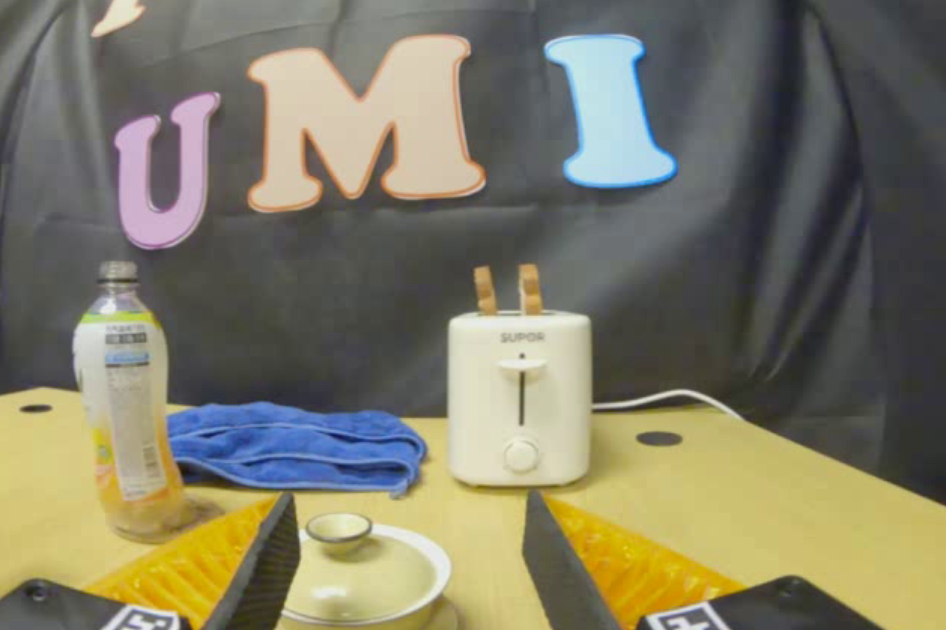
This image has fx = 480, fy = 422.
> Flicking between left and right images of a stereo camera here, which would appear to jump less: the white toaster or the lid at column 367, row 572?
The white toaster.
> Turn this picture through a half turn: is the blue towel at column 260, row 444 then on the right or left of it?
Right.
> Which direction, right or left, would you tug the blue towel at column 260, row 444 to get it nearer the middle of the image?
Right.
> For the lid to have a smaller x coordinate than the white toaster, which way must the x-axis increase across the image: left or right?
Right.
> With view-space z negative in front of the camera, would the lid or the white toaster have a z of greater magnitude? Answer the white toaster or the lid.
The white toaster.
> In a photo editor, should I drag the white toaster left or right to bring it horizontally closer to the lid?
Left.
